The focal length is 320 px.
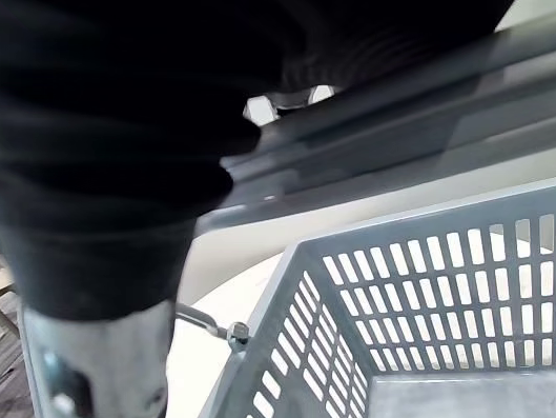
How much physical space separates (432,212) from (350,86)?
0.210 m

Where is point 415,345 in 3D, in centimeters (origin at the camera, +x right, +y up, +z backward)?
(14.9, -14.8, -32.7)

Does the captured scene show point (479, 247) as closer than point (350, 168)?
No

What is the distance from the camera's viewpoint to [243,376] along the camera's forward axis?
197 millimetres

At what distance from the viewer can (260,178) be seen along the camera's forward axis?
0.097 m

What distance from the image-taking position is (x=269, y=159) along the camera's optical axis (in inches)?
3.39

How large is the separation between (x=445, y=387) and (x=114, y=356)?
0.363 meters

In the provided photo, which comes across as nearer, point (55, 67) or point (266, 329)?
point (55, 67)

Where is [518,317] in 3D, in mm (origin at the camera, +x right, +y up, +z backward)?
(222, -100, -276)

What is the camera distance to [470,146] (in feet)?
0.222

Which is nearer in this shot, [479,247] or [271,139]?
[271,139]

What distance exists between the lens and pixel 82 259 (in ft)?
0.195

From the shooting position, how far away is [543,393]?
0.278 metres

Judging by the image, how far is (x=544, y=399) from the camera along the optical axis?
0.274 m

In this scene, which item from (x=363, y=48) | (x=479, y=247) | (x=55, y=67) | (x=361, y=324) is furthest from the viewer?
(x=361, y=324)

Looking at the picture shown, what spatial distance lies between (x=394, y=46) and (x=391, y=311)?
30.1 centimetres

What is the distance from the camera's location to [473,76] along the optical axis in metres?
0.062

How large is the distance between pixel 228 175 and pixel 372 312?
301 millimetres

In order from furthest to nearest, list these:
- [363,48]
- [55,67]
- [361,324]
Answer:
1. [361,324]
2. [363,48]
3. [55,67]

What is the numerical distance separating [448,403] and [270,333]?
22.1 centimetres

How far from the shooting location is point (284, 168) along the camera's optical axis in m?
0.091

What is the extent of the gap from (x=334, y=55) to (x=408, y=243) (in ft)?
0.774

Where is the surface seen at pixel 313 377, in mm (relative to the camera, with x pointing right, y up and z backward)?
(31, -145, -262)
